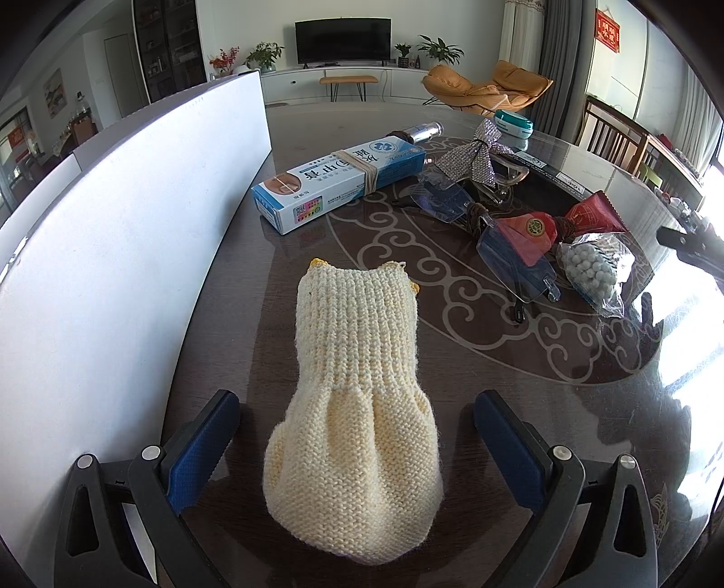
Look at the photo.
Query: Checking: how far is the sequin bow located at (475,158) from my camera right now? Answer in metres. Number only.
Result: 0.171
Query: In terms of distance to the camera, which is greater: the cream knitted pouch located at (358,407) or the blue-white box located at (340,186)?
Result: blue-white box
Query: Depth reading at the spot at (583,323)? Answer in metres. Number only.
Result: 0.137
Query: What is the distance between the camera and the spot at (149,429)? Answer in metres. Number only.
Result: 0.092
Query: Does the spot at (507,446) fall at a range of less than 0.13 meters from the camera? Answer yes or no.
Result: Yes
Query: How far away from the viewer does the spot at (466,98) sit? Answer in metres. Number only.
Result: 1.240
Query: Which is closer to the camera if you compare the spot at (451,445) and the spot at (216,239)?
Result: spot at (451,445)
